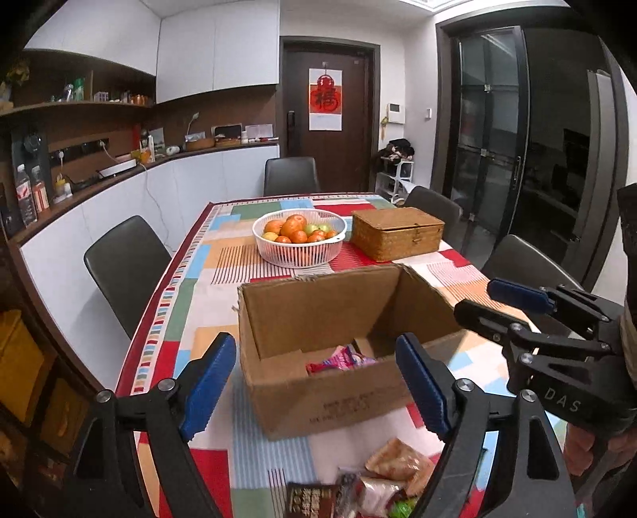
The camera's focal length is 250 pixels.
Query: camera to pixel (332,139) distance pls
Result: 218.5 centimeters
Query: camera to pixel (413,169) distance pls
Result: 203.7 centimeters
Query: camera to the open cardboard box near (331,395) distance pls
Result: 20.6 centimeters
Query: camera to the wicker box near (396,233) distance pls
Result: 59.1 centimeters
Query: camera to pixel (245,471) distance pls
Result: 21.3 centimeters
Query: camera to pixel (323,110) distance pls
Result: 200.8 centimeters
